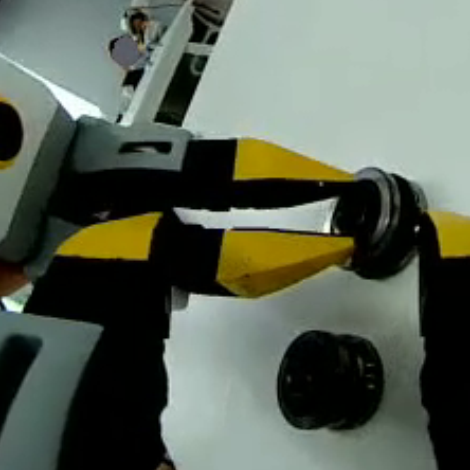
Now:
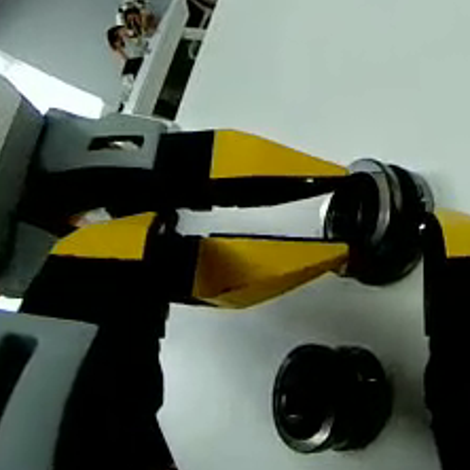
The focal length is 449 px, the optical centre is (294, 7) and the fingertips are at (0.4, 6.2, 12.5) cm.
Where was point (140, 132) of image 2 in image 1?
[169, 138]
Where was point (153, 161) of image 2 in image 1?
[181, 165]
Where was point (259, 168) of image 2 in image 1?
[276, 172]
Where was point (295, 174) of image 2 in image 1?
[308, 178]
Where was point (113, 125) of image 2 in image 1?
[142, 131]
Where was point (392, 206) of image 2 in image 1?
[392, 209]
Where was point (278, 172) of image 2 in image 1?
[293, 176]
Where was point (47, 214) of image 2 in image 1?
[76, 211]
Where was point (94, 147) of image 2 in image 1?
[124, 150]
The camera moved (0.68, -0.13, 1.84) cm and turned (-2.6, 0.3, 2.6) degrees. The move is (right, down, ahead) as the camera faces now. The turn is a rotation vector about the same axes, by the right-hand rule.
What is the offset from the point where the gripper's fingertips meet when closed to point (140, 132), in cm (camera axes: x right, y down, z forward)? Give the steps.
Same point in image 1: (169, 138)
Lens distortion: too large to triangulate
Depth by eye ≈ 16.3 cm
Right of the camera ≈ -6.0 cm
Down from the camera ≈ 4.8 cm
From the fingertips = (right, down, depth) - fingertips = (-6.0, 4.8, 16.3) - (0.4, 6.2, 12.5) = (-6.4, -1.4, 3.8) cm
Between the fingers? no
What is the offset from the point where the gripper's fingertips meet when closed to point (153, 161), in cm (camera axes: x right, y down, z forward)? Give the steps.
Same point in image 1: (181, 165)
Lens distortion: too large to triangulate
Depth by eye ≈ 15.0 cm
Right of the camera ≈ -5.1 cm
Down from the camera ≈ 5.6 cm
From the fingertips = (right, down, depth) - fingertips = (-5.1, 5.6, 15.0) - (0.4, 6.2, 12.5) = (-5.5, -0.6, 2.5) cm
Between the fingers? no
